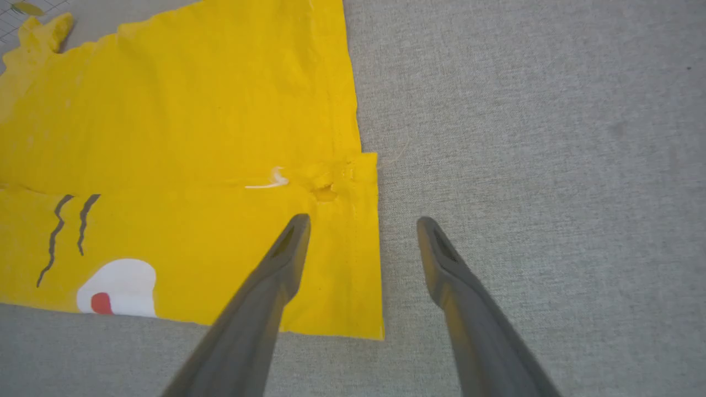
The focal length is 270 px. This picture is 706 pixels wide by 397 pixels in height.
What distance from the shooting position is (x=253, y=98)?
182 millimetres

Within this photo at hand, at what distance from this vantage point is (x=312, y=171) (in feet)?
0.526

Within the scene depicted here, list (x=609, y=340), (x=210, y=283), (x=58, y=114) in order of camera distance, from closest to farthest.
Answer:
(x=609, y=340), (x=210, y=283), (x=58, y=114)

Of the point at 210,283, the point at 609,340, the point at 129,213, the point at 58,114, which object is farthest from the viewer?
the point at 58,114

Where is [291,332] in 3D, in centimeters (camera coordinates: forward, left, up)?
(15.8, 3.6, -7.9)

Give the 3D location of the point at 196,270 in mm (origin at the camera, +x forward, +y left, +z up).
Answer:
(170, 98, -46)

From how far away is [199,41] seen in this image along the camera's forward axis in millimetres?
205

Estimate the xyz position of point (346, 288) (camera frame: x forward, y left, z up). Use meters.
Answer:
(0.146, 0.004, -0.049)

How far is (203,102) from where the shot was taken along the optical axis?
0.630 ft

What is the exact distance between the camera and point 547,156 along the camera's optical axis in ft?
0.454

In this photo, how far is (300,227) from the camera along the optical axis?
9.7 centimetres

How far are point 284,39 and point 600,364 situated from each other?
0.254 metres

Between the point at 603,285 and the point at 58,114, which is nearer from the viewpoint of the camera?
the point at 603,285

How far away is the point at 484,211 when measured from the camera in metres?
0.141

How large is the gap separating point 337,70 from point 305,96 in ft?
0.085

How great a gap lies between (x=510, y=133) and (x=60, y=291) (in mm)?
332

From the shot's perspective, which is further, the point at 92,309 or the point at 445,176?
the point at 92,309

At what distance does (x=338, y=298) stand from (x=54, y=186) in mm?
258

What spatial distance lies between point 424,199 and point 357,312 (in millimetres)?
70

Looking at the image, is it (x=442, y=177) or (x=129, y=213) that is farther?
(x=129, y=213)

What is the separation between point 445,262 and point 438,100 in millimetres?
106

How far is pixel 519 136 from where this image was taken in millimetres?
143

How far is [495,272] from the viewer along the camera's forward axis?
13.7cm
